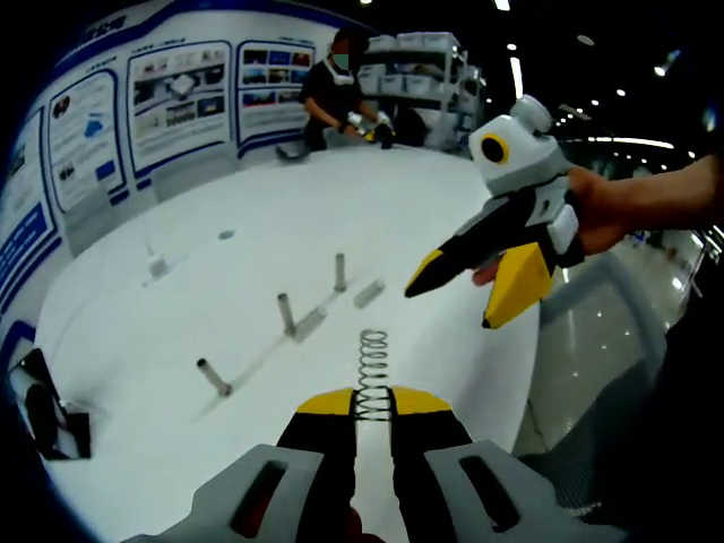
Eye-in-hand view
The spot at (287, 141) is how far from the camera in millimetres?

2195 mm

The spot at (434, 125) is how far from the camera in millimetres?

2015 mm

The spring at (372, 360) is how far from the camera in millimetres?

252 mm

